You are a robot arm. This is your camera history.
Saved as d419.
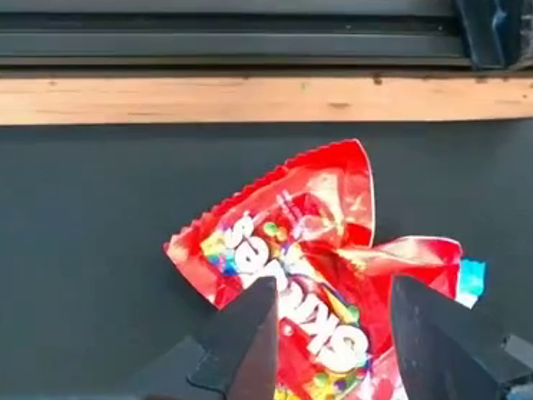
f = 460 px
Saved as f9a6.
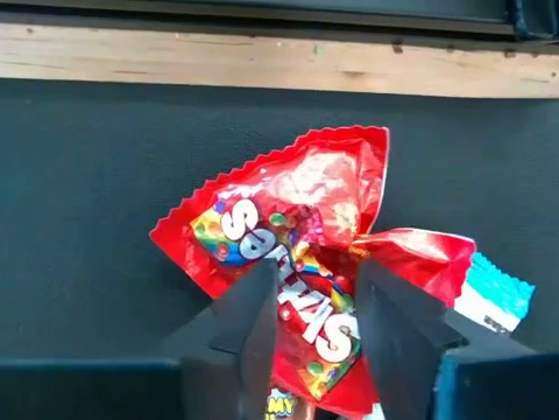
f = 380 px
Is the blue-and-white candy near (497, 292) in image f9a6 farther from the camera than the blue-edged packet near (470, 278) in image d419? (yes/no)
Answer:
No.
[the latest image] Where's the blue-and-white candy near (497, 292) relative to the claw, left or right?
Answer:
Right.
